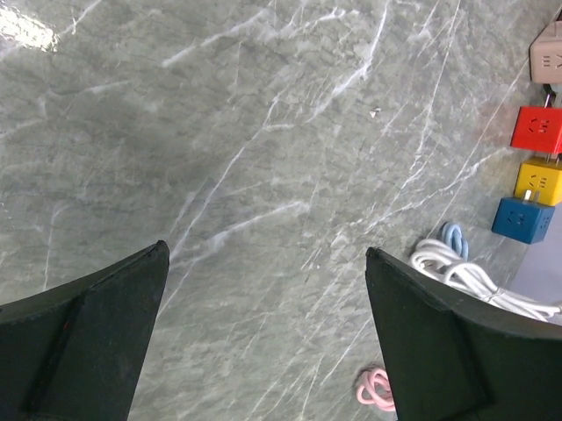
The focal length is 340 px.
Work out how far the table at <219, 131> is from the camera's viewpoint. (Unit: inches)

9.6 in

how far away is pixel <275, 348> from the table at <219, 131>
(Unit: inches)

9.0 in

Measure the straight-line distance from pixel <391, 217> to pixel <285, 256>. (Unit: inches)

5.8 in

Give the range difference of pixel <285, 256> relative to pixel <281, 112>. (Unit: inches)

2.0 in

How far does pixel <391, 217> lie from the point of view of this shot (inches)?

15.5 in

Measure how far pixel <281, 112> and pixel <402, 35> are from each other. (Unit: inches)

5.8 in

Would pixel <275, 348> be more than 30 in from the camera in this shot? (yes/no)

no

Work out how far pixel <402, 35> is from the camera's viewpoint. (Unit: inches)

12.3 in

